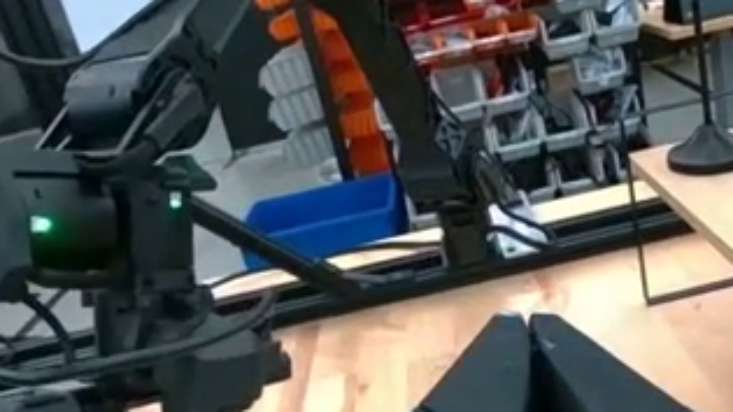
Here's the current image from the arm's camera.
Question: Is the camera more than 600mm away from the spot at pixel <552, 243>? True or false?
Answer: true

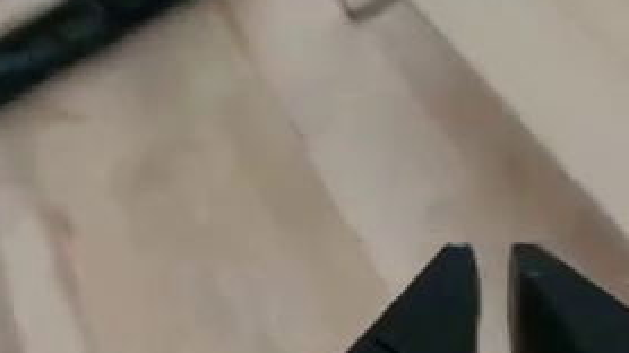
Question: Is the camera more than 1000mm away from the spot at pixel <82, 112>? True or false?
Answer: false

